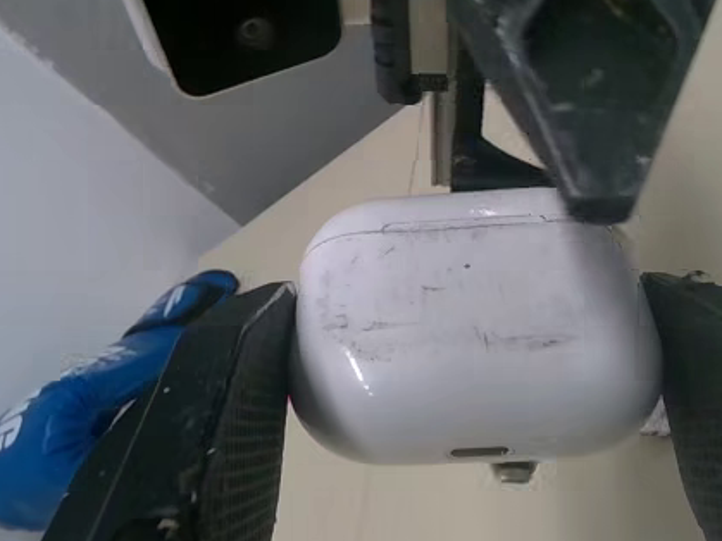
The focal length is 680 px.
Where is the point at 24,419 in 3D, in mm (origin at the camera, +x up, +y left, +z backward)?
(-107, 242, -515)

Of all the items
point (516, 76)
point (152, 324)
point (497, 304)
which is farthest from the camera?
point (152, 324)

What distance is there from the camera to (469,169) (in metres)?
0.148

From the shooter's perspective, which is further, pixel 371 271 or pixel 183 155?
pixel 183 155

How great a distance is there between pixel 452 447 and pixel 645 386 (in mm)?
26

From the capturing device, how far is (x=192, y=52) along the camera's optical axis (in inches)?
5.68

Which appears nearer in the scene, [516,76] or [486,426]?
[516,76]

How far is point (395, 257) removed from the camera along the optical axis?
0.093 meters

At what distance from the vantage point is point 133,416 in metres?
0.070

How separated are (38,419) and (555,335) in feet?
1.648

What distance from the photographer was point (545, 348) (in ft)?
0.271

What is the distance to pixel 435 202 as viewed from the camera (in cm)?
10.0

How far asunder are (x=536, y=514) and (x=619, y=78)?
0.743 feet

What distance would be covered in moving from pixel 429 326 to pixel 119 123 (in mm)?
842

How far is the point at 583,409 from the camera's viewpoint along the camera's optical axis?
84 mm

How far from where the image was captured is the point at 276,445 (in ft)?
0.290

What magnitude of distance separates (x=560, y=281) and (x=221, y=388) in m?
0.045

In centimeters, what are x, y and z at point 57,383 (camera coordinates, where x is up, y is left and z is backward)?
(-8.3, 22.2, -52.2)

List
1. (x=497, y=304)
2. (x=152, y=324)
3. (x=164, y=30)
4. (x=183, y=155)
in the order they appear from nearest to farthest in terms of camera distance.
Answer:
1. (x=497, y=304)
2. (x=164, y=30)
3. (x=152, y=324)
4. (x=183, y=155)

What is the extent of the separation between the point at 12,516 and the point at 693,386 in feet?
1.771

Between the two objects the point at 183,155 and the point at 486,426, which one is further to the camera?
the point at 183,155

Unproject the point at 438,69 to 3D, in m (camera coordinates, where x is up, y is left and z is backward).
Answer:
(0.042, -0.016, -0.139)

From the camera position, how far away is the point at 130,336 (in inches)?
23.56
